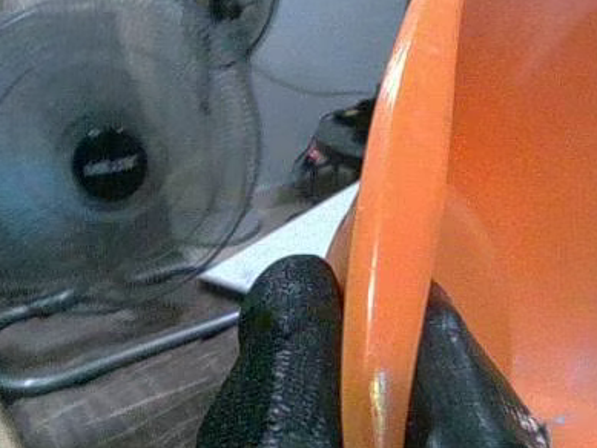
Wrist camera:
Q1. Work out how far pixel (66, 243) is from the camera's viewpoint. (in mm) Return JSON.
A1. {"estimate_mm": 771}

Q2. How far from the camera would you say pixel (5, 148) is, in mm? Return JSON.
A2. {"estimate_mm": 696}

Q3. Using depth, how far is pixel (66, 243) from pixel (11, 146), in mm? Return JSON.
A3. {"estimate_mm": 137}

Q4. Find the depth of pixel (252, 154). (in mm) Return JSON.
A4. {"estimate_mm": 888}

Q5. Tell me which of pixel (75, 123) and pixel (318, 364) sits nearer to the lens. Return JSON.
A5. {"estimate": "pixel (318, 364)"}

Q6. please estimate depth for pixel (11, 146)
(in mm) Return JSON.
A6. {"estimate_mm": 698}

